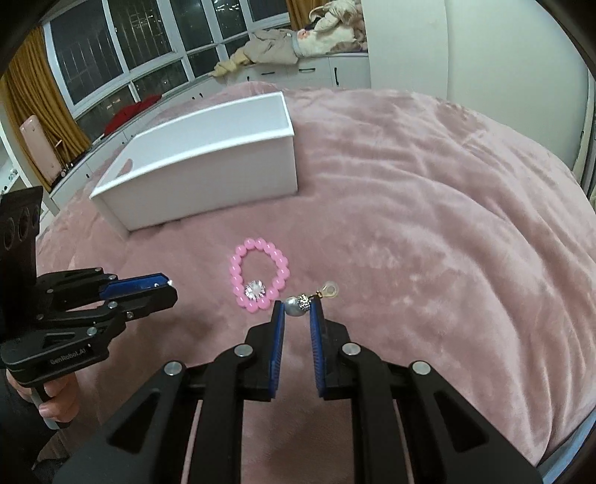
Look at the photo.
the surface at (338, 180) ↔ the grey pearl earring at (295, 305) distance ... 7.8 in
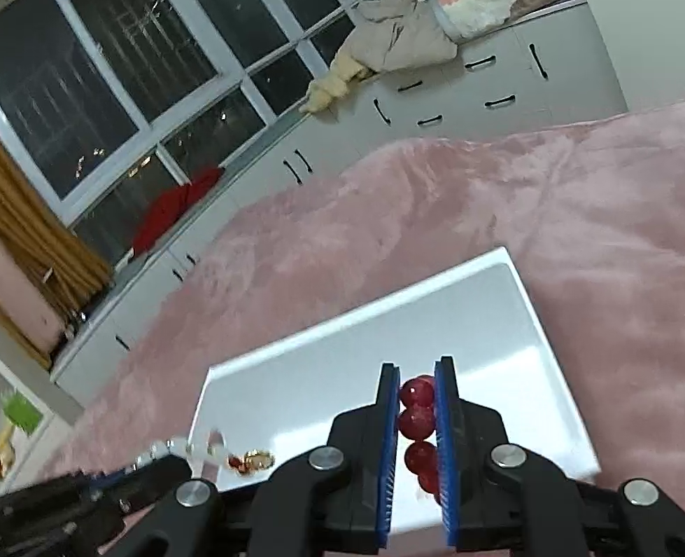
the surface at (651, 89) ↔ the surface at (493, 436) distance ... 42.6 in
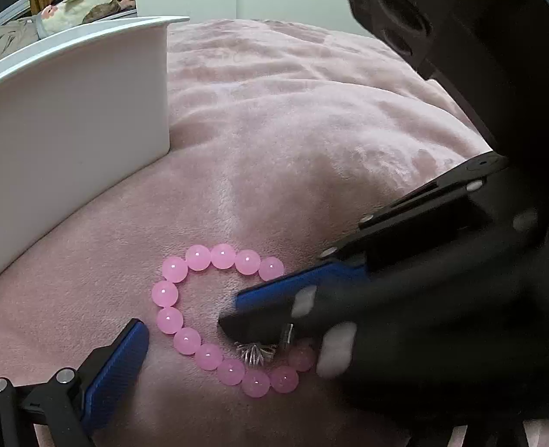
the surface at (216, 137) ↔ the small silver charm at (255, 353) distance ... 5.1 in
